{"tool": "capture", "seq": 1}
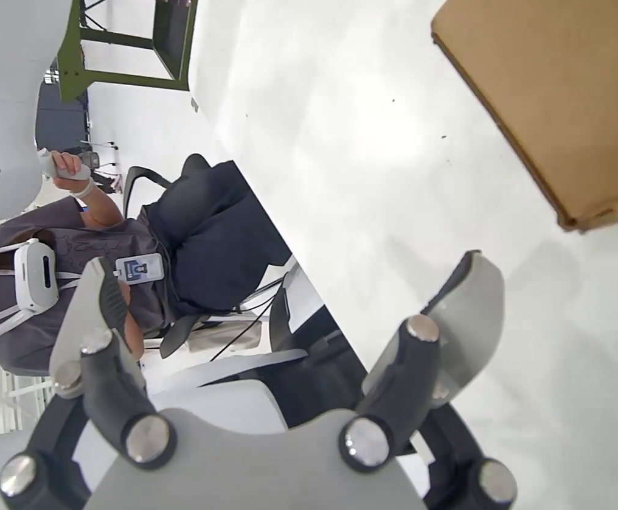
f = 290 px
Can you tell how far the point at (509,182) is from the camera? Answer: Roughly 16.3 centimetres.
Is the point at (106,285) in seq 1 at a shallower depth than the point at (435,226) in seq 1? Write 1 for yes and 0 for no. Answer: 1
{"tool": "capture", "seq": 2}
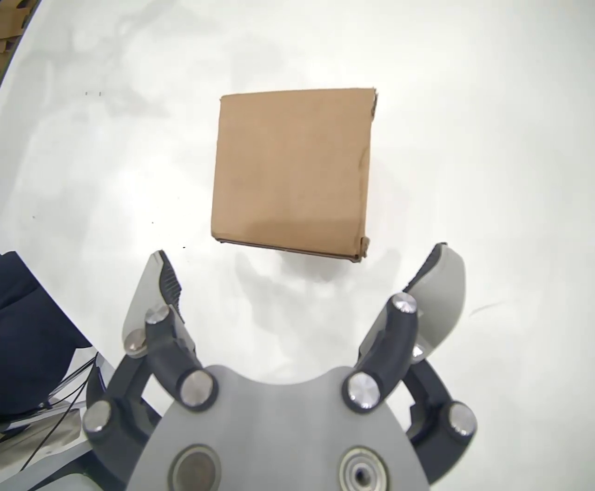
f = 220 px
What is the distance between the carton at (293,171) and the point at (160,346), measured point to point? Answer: Roughly 8.4 centimetres.
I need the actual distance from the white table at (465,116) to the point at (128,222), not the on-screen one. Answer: Roughly 32.4 centimetres.
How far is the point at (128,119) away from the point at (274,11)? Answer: Roughly 17.9 centimetres.
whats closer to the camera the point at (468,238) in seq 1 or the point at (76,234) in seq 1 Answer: The point at (468,238) in seq 1.
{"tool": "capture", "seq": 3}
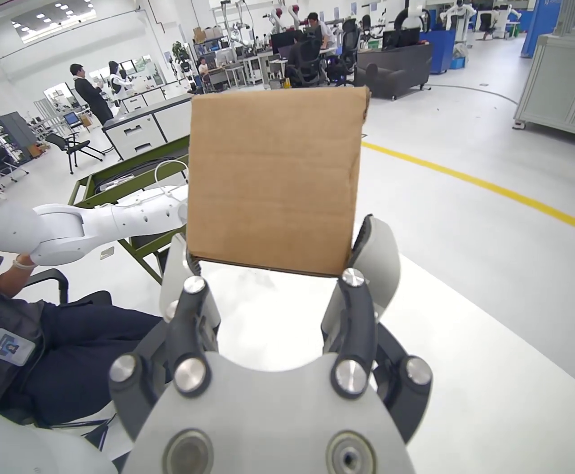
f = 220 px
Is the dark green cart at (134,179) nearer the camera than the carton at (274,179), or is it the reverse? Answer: The carton.
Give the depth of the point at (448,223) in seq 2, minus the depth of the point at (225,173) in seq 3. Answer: 7.2 centimetres.
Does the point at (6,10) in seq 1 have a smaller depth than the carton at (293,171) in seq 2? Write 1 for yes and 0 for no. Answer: 0
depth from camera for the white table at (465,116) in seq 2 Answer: Roughly 15.9 centimetres.
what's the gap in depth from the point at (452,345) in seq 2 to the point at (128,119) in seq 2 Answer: Roughly 5.3 centimetres.
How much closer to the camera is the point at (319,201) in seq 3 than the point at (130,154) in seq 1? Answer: 285.0 centimetres.
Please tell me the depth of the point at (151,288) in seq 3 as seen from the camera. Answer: Roughly 138.8 centimetres.
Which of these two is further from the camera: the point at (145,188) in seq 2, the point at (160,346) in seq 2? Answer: The point at (145,188) in seq 2.
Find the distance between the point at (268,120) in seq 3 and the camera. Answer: Roughly 8.9 centimetres.
